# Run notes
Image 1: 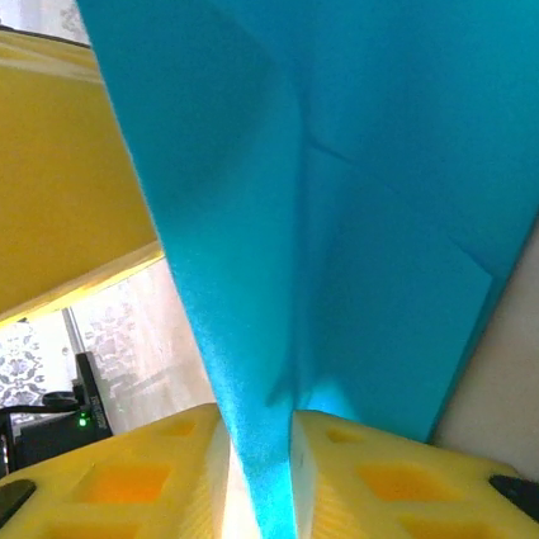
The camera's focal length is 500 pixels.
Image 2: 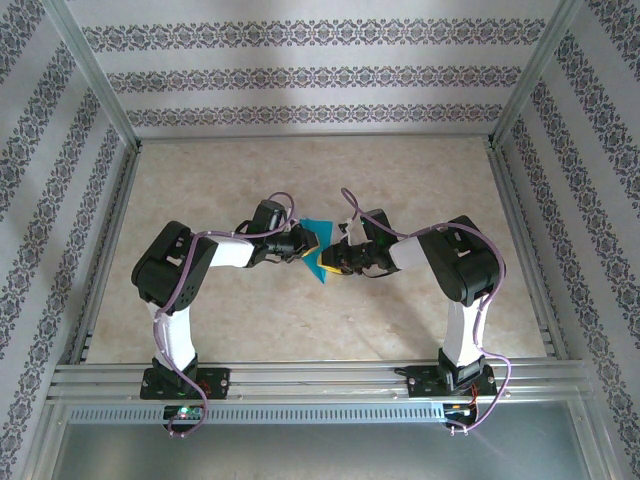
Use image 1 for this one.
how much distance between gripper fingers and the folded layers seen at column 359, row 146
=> 5.5 cm
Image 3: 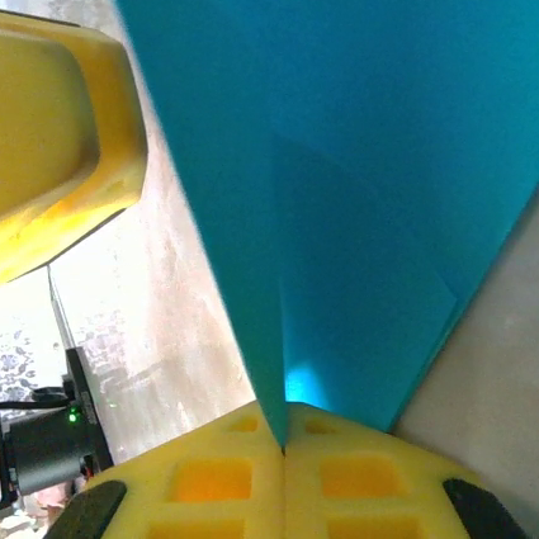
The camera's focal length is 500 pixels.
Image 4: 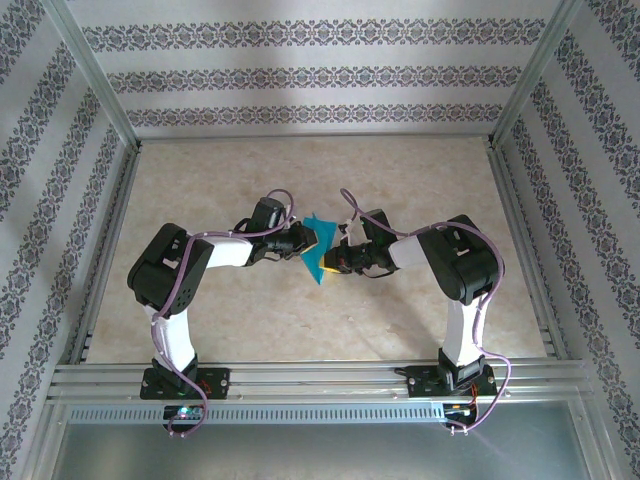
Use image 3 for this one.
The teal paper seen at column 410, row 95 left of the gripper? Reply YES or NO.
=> NO
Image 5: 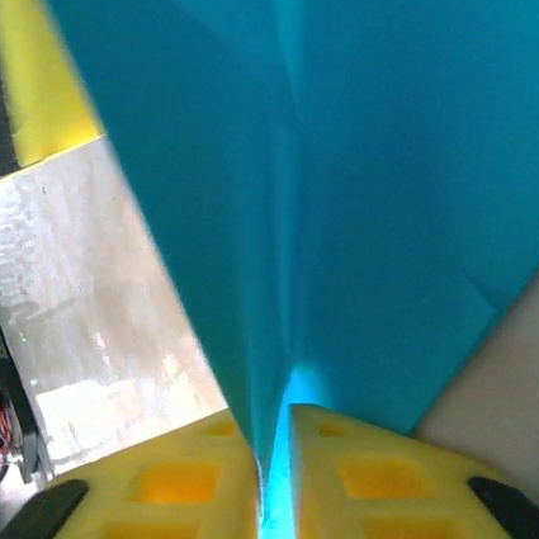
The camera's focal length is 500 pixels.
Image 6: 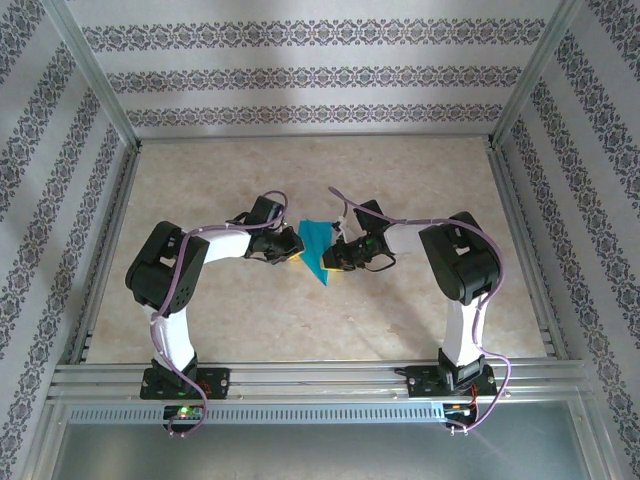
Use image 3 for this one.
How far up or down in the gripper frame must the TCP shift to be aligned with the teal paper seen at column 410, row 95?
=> Up by 6.1 cm
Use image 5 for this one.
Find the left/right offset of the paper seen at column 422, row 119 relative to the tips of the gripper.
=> Right by 1.8 cm
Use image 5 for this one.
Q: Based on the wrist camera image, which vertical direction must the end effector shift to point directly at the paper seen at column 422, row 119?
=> Up
